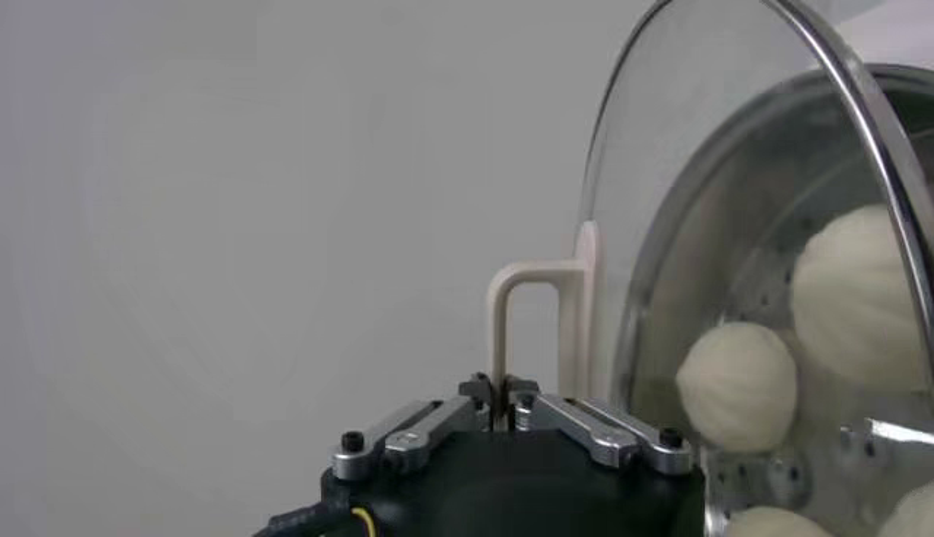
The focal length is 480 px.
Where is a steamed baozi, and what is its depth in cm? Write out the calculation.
Pixel: (737, 385)
Endpoints: (736, 321), (736, 453)
Size in the image = 453 - 321 = 132 px
Actual size ≈ 7.7 cm
Distance = focal length * actual size / size in the image = 480 * 7.7 / 132 = 28.0 cm
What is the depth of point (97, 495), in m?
0.52
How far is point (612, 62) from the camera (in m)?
0.50
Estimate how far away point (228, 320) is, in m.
0.52
